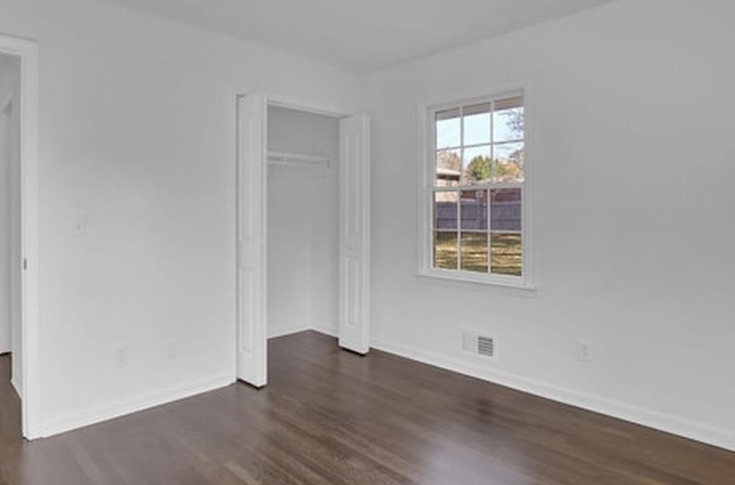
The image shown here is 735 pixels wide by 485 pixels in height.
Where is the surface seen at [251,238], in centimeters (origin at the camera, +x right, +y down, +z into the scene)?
(-90, -3, 372)

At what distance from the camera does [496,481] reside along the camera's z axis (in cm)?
262

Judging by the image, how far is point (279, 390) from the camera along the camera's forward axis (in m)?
3.74

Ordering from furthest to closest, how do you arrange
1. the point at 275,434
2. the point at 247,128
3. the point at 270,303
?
1. the point at 270,303
2. the point at 247,128
3. the point at 275,434

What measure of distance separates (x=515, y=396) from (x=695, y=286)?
1380mm

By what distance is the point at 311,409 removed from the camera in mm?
3414

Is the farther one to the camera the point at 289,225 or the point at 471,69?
the point at 289,225

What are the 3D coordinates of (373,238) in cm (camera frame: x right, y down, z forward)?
(5, -5, 484)

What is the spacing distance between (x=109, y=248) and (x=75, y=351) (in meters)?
0.67

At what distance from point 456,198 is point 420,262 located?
65cm

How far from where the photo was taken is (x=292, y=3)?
10.2 feet

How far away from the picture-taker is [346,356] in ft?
15.3

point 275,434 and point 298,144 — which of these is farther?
point 298,144

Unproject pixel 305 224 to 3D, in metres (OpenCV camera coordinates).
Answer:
(-0.71, -0.21, 5.47)

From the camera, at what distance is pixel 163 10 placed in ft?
10.2

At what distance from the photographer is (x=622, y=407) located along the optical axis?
345 cm

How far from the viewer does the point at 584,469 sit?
2.78m

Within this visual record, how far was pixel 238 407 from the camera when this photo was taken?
3.39m

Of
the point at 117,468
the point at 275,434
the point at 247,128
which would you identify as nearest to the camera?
the point at 117,468

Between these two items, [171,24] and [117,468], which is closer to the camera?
[117,468]

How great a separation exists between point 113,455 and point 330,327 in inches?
115

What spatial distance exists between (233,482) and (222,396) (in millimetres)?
1171

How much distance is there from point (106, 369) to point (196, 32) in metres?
2.43
